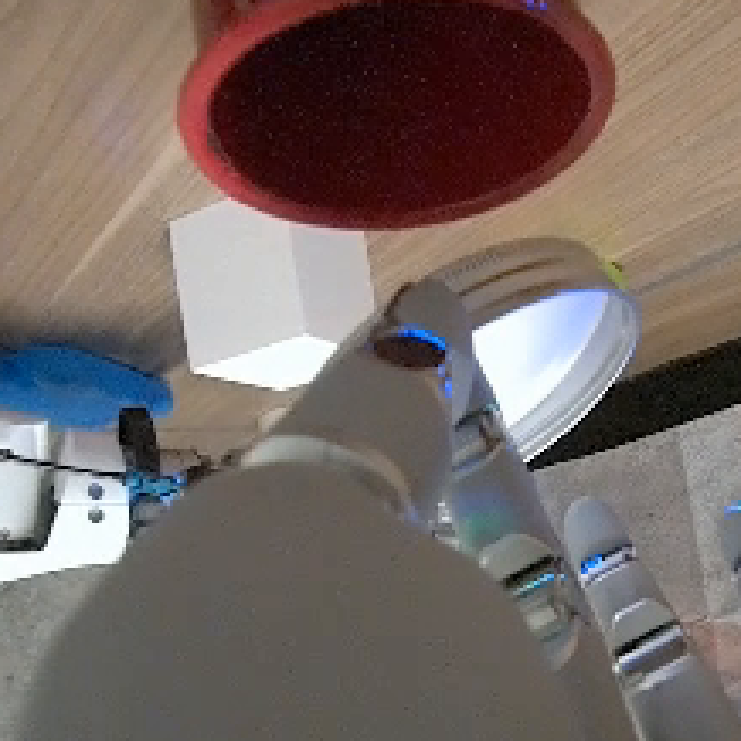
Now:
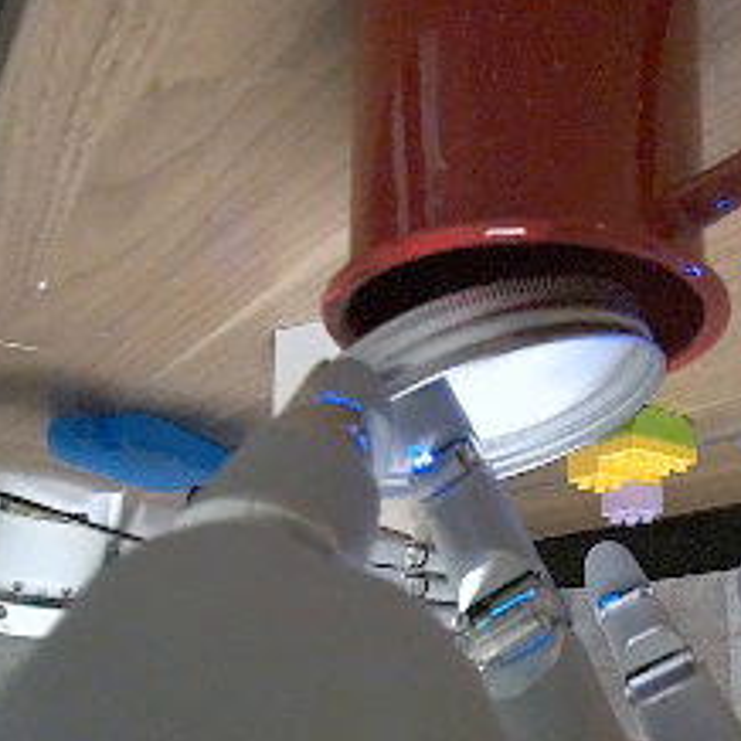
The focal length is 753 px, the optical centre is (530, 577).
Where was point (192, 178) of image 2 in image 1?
[33, 41]
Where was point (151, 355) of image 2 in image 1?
[41, 272]
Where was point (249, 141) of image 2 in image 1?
out of view
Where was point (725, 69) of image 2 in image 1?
out of view
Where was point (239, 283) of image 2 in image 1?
[116, 169]
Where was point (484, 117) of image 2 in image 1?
out of view
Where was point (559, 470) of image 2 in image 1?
hidden
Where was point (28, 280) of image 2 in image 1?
out of view
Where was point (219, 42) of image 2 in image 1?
out of view
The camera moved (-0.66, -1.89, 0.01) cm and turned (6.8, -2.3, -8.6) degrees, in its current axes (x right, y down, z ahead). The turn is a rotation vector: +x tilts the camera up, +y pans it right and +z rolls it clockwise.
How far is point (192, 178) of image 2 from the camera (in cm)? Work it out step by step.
In image 1: (33, 41)
Lens distortion: small, but non-square pixels can throw off triangulation
Depth ≈ 25.3 cm
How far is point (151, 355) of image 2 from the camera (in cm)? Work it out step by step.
In image 1: (41, 272)
Lens distortion: small, but non-square pixels can throw off triangulation
Depth ≈ 40.6 cm
